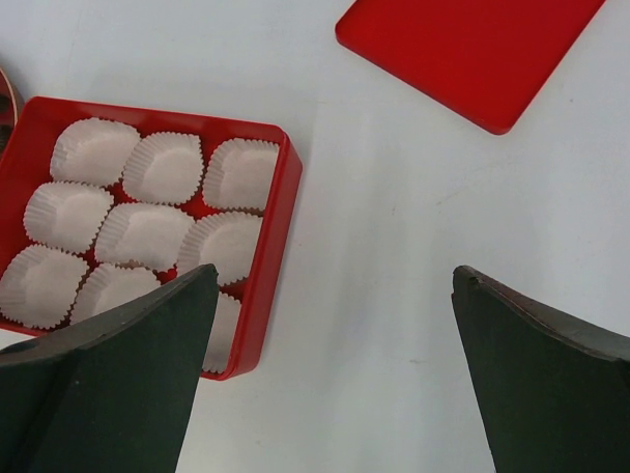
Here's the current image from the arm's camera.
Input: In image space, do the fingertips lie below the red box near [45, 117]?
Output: yes
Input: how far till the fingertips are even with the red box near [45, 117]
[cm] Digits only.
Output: 23.4
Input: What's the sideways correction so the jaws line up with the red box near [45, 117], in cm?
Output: left: 27.1
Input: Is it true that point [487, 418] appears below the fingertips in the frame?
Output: yes
